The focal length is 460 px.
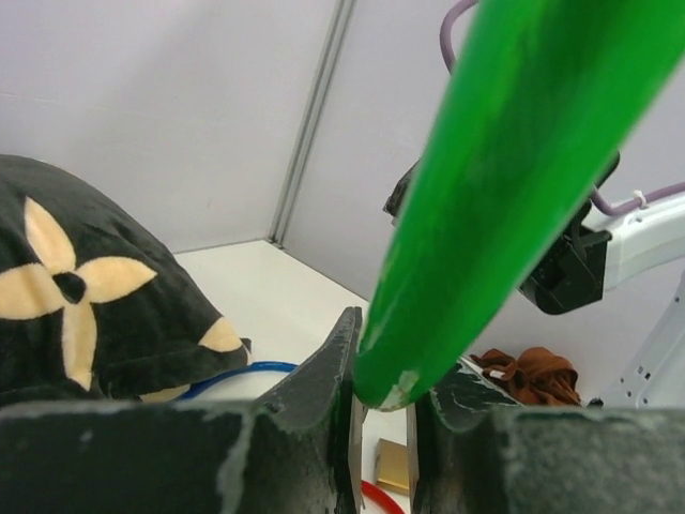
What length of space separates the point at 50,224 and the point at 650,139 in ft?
2.669

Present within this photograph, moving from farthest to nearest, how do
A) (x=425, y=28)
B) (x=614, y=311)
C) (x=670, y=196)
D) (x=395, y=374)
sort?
(x=425, y=28)
(x=614, y=311)
(x=670, y=196)
(x=395, y=374)

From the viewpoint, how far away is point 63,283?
1.417ft

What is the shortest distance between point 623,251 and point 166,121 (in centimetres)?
69.2

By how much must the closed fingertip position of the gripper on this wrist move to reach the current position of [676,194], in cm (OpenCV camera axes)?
(27.5, -7.4, 22.1)

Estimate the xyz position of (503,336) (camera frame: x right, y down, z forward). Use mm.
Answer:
(317, 157, 879)

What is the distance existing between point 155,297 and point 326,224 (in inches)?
23.63

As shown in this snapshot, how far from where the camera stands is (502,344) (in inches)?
34.70

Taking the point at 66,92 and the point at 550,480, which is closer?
the point at 550,480

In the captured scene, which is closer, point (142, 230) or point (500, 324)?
point (142, 230)

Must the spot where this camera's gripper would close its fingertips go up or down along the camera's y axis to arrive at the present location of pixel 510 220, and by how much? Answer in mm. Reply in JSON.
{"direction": "up", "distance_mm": 24}

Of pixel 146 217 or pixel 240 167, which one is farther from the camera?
pixel 240 167

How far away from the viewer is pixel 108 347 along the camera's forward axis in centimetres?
45.7

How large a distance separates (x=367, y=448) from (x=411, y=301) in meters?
0.537

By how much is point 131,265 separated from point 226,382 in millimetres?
194

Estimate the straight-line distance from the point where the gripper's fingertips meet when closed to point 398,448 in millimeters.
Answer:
456

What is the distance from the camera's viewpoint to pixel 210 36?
2.501 feet

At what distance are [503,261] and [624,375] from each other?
0.538m

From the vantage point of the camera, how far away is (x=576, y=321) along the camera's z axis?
2.623 ft

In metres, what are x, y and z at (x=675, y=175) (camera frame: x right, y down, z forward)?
(0.531, -0.131, 0.680)

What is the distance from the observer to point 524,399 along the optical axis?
0.744 m

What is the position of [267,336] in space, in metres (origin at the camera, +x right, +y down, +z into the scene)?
(-0.111, 0.120, 0.712)

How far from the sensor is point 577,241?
0.319 m

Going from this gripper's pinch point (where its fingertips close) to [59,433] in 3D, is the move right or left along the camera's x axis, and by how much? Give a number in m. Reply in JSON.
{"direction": "left", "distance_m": 0.035}

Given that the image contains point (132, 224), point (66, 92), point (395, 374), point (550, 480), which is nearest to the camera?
point (550, 480)

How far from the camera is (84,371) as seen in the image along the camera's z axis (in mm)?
438

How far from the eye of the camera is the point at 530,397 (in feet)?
2.450
